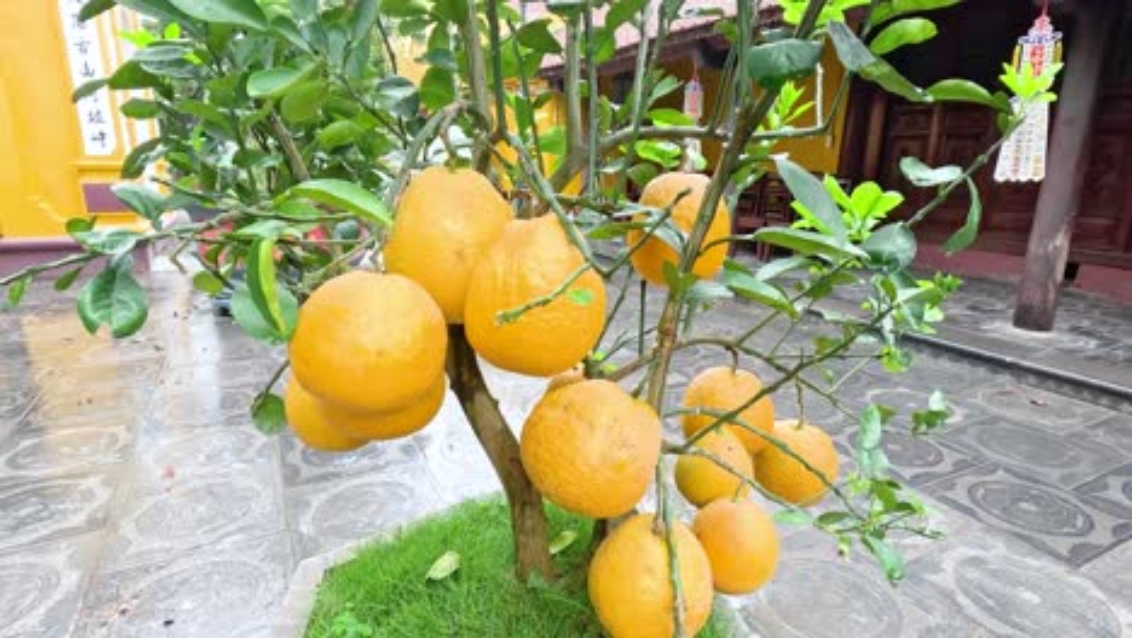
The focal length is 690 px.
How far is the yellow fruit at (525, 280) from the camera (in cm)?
46.5
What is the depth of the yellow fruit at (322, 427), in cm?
68.0
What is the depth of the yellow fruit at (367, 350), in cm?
44.0
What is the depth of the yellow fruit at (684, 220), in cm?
60.7
